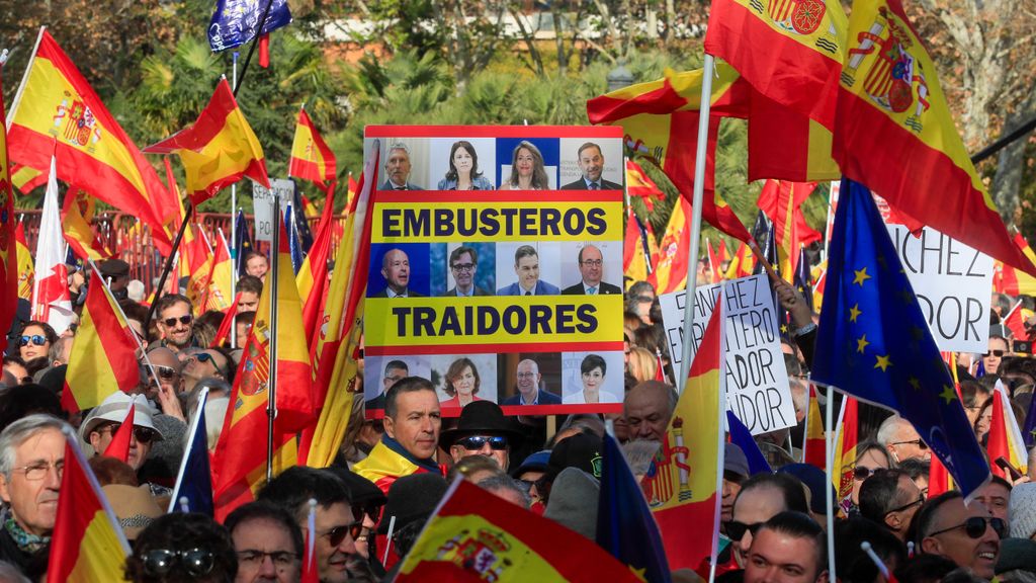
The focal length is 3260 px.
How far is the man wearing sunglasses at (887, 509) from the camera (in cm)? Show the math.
Edge pixels: (862, 482), (915, 514)
Physical size: about 23.1 cm
Size in pixels = sqrt((915 - 862)^2 + (514 - 482)^2) = 62 px
Distance = focal length * physical size / size in pixels = 3260 * 23.1 / 62 = 1214.6 cm
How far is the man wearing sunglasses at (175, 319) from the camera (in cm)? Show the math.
Edge pixels: (176, 294), (176, 351)
Physical size: about 34.4 cm
Size in pixels = 351 - 294 = 57 px
Distance = focal length * physical size / size in pixels = 3260 * 34.4 / 57 = 1967.4 cm
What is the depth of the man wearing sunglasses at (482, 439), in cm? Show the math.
Edge pixels: (441, 437), (523, 436)
Physical size: about 33.7 cm
Size in pixels = sqrt((523 - 441)^2 + (437 - 436)^2) = 82 px
Distance = focal length * physical size / size in pixels = 3260 * 33.7 / 82 = 1339.8 cm
